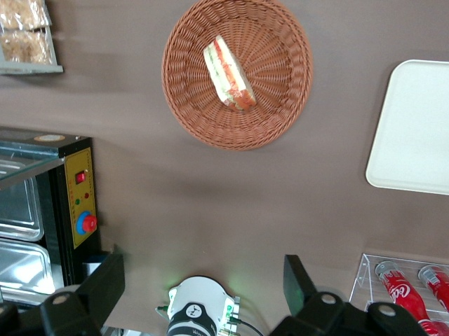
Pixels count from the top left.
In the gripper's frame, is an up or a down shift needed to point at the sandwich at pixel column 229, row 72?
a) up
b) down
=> a
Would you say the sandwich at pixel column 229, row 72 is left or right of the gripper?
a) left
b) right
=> b
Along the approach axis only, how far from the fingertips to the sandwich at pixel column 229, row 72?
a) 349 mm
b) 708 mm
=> a
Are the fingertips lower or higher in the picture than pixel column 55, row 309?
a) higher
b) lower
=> a
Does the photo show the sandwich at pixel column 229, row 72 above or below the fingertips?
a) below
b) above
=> b
